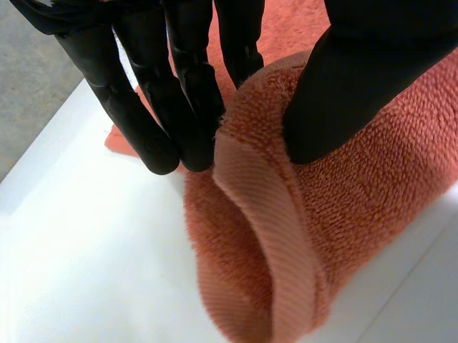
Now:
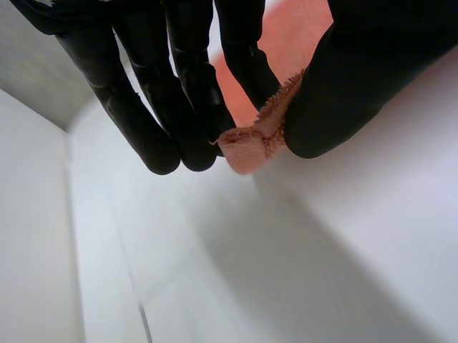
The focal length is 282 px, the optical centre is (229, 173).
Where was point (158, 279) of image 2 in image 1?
out of view
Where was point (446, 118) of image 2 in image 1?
out of view
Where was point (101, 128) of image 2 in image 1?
[15, 199]
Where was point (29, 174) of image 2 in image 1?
out of view
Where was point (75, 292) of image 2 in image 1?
out of view
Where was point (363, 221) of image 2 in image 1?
out of view
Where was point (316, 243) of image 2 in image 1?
out of view
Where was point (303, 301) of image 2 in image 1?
out of view
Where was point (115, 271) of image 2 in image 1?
out of view
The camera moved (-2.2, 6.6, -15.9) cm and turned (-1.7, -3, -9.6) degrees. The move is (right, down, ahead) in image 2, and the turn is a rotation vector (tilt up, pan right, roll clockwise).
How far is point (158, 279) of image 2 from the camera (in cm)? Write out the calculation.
In image 1: out of view, so can't triangulate
Depth by eye ~ 31.5 cm
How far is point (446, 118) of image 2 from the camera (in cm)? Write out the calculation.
In image 1: out of view, so can't triangulate
Depth by eye ~ 21.9 cm
